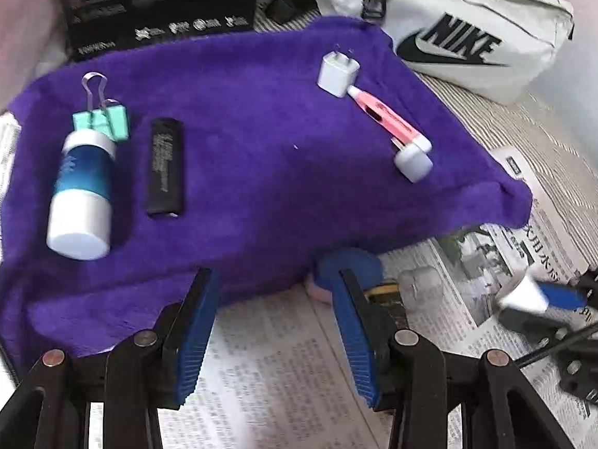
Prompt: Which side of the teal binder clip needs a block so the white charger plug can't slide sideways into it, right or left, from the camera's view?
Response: right

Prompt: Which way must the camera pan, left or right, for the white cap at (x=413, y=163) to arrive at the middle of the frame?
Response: right

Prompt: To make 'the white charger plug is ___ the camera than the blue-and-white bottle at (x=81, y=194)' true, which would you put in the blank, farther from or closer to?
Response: farther from

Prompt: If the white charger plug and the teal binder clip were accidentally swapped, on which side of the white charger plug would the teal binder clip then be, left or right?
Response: right

